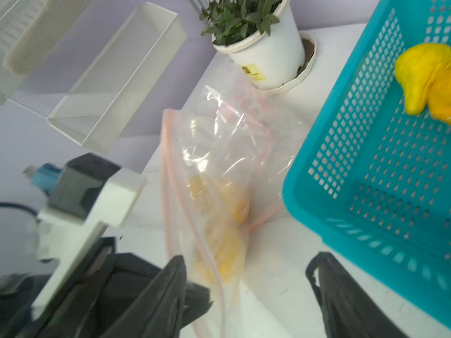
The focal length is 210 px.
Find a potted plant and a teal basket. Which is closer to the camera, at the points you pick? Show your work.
Potted plant: at (250, 27), depth: about 34.0 cm
Teal basket: at (432, 202), depth: about 25.1 cm
Depths: 25.1 < 34.0
Closer: teal basket
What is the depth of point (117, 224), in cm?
14.1
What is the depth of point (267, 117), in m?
0.450
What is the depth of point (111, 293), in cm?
14.7
